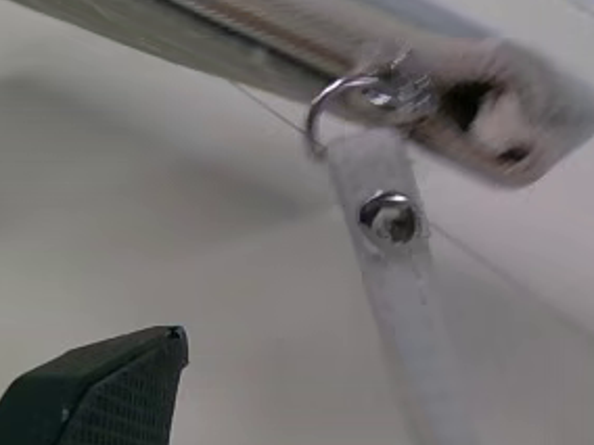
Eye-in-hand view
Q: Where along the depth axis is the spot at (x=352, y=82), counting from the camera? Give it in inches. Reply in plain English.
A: That's 4.9in.
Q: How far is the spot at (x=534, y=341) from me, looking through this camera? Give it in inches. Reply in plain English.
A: It's roughly 9.7in from the lens.
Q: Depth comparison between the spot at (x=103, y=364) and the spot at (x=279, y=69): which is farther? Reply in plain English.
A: The spot at (x=279, y=69) is the farther one.
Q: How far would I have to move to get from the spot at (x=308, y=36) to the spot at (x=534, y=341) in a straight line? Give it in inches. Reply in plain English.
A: Around 6.0in, point to point.
